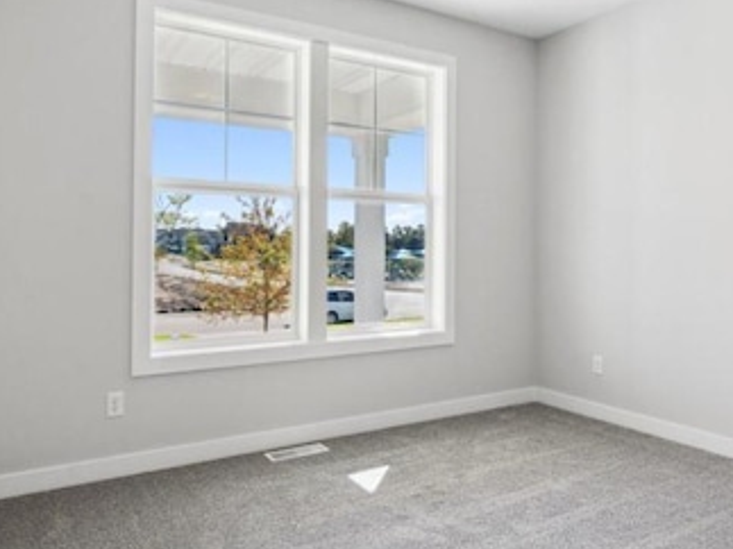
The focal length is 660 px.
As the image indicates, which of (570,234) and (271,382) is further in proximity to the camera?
(570,234)

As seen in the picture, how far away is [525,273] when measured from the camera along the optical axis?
15.8 feet

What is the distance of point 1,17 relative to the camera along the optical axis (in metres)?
2.97

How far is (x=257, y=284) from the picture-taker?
387cm

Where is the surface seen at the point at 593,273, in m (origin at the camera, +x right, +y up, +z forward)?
(1.54, 0.01, 4.40)

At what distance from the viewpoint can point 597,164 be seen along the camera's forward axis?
4.35m

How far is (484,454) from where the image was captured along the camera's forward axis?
143 inches

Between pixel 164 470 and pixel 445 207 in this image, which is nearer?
pixel 164 470

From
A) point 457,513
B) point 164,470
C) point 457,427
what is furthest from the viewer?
point 457,427

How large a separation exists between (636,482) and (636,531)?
23.5 inches

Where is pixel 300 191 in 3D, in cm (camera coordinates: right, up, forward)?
(-38, 49, 390)

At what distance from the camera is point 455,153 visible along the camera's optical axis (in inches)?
174

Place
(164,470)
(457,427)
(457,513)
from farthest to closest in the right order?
(457,427) > (164,470) > (457,513)

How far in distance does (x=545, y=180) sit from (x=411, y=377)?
1.75m

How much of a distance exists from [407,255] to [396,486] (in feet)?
5.65

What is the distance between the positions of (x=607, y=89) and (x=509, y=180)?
893mm

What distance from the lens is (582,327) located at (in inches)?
177

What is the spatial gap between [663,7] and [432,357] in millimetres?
2598

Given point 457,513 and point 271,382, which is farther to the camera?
point 271,382

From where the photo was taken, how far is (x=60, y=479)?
10.4ft

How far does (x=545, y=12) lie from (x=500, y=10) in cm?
31

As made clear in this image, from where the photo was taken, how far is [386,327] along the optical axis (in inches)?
172

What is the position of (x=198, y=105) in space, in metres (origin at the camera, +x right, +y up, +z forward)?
(-0.92, 0.94, 3.64)
